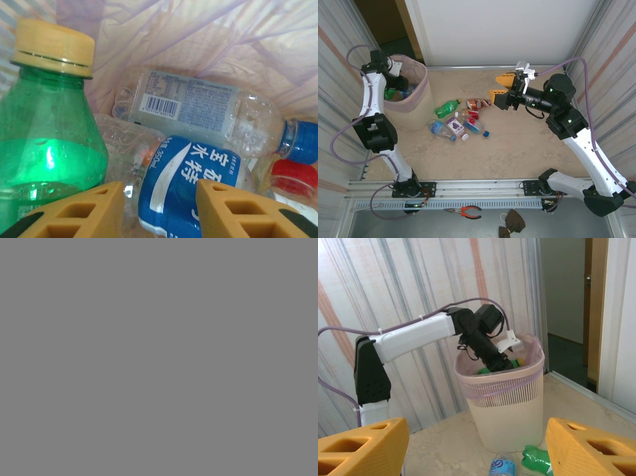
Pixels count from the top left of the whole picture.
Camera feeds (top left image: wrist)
| the yellow cap @ [53, 47] depth estimate (centimetres) | 6.9 |
| farther item, the green bottle @ [50, 149] vs the blue-labelled bottle @ [183, 184] | blue-labelled bottle |
| dist the spot at [175, 86] to the green bottle @ [50, 149] (centimetres) | 10.5 |
| nearest to cam (the spot at [245, 165]|the spot at [252, 204]) | spot at [252, 204] |
| the spot at [189, 151] depth estimate (centimetres) | 11.0 |
| distance between the blue-labelled bottle @ [183, 184] and the yellow cap @ [53, 47] (centimetres) | 8.4 |
